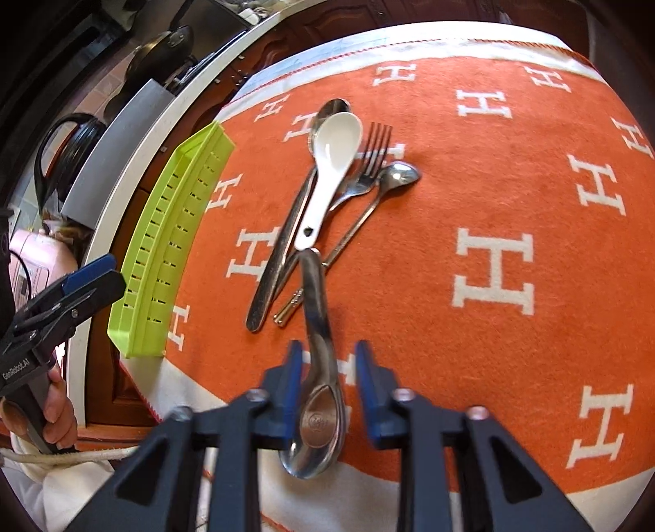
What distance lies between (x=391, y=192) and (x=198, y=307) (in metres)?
0.19

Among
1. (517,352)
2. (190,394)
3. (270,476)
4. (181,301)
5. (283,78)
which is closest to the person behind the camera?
(517,352)

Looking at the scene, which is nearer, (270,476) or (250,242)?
(270,476)

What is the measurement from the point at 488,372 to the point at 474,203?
0.09 m

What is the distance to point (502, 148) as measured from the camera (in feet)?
0.40

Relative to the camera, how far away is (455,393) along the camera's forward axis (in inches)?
4.00

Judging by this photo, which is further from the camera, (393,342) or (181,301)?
(181,301)

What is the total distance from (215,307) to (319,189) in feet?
0.42

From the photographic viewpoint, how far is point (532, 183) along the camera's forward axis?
107mm

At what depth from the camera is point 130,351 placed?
18.3 centimetres

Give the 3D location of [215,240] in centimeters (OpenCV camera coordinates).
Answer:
(-11.1, -4.1, 22.8)

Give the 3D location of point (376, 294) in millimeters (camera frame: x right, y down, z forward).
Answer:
(27, 7, 137)

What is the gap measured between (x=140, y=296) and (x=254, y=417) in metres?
0.20

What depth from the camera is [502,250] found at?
0.360 ft

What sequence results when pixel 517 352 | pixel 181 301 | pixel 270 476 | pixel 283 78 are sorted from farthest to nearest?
1. pixel 283 78
2. pixel 181 301
3. pixel 270 476
4. pixel 517 352

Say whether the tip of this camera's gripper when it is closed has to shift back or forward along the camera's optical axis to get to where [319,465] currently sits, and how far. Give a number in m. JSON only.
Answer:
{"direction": "back", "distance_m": 0.026}

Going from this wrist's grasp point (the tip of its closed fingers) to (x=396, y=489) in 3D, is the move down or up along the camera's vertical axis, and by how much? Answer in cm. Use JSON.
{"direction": "down", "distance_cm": 7.3}

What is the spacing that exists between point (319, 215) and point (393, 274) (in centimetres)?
6.0

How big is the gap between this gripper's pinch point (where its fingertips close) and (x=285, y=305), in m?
0.04

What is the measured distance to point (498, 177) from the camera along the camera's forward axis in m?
0.12

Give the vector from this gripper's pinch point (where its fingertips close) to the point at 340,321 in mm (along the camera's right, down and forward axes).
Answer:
(6, -14, 13)

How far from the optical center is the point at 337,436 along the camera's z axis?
11.2cm

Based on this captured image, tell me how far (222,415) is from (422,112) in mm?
234

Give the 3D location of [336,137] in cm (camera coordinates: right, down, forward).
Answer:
(0.7, -11.1, 17.0)

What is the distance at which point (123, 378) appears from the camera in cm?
33.4

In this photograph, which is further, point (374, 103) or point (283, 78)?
point (283, 78)

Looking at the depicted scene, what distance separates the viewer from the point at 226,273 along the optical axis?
20.3cm
